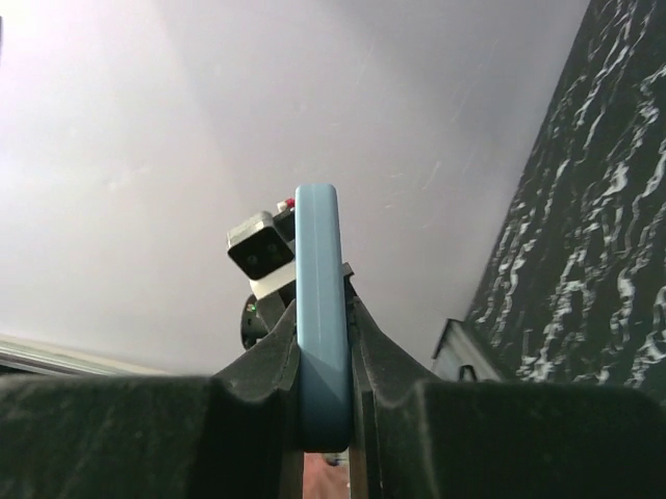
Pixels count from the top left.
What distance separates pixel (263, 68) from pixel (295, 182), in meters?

0.207 m

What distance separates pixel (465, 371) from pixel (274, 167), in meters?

0.502 m

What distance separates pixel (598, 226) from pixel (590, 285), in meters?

0.077 m

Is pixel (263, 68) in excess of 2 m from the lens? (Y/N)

N

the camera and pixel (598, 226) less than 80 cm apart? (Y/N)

Y

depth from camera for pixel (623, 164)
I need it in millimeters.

491 mm

